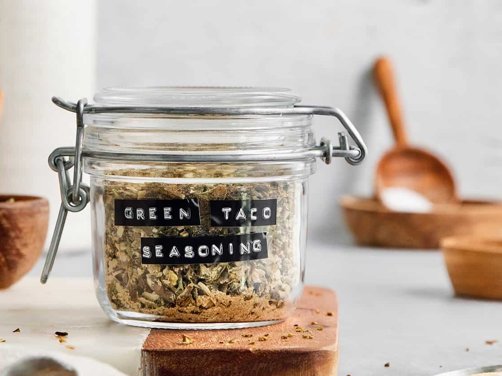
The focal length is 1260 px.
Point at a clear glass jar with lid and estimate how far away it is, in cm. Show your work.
Location: (197, 200)
Opposite edges: (57, 225), (362, 159)
Size in the image = sqrt((362 - 57)^2 + (225 - 159)^2) = 312 px
Physical size ≈ 11.1 cm
Distance from the camera = focal length * physical size / size in the image = 1260 * 11.1 / 312 = 44.8 cm
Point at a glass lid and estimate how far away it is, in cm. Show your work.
Location: (195, 96)
Opposite edges: (93, 98), (298, 98)
Size in the image = 298 - 93 = 205 px
Physical size ≈ 7.5 cm
Distance from the camera = focal length * physical size / size in the image = 1260 * 7.5 / 205 = 46.1 cm
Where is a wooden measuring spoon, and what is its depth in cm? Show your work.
Location: (407, 156)
Opposite edges: (373, 65), (431, 202)
Size in the image = sqrt((431 - 373)^2 + (202 - 65)^2) = 149 px
Physical size ≈ 9.7 cm
Distance from the camera = focal length * physical size / size in the image = 1260 * 9.7 / 149 = 82.0 cm
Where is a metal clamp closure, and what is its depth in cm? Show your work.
Location: (78, 154)
Opposite edges: (53, 170), (351, 124)
Size in the image = sqrt((351 - 53)^2 + (170 - 124)^2) = 302 px
Physical size ≈ 11.1 cm
Distance from the camera = focal length * physical size / size in the image = 1260 * 11.1 / 302 = 46.3 cm
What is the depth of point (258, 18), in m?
0.837
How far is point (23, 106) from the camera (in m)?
0.713
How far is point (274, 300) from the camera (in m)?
0.457
